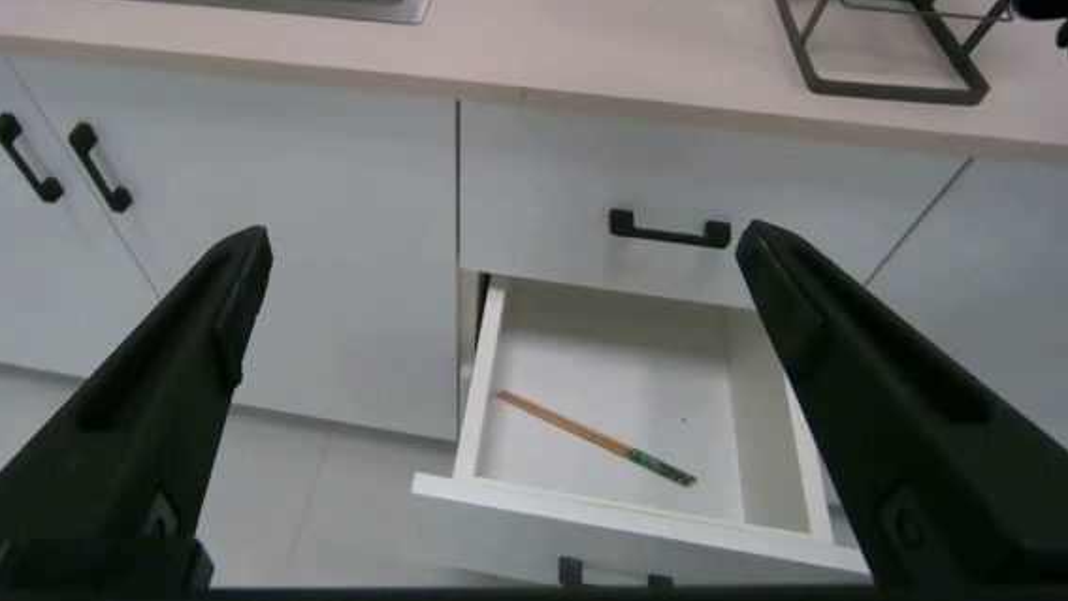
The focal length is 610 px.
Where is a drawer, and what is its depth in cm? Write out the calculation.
Pixel: (562, 168)
Endpoints: (463, 187), (901, 237)
Size in pixels = sqrt((901 - 463)**2 + (237 - 187)**2) = 441 px
Real size ~ 37.0 cm
Depth = focal length * real size / size in pixels = 610 * 37.0 / 441 = 51.2 cm
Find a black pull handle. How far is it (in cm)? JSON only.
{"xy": [117, 198], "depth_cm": 61.1}
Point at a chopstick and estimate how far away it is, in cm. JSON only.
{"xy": [532, 407], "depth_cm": 71.7}
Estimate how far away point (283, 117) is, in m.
0.510
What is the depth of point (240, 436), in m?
1.041
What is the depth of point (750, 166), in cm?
47.4
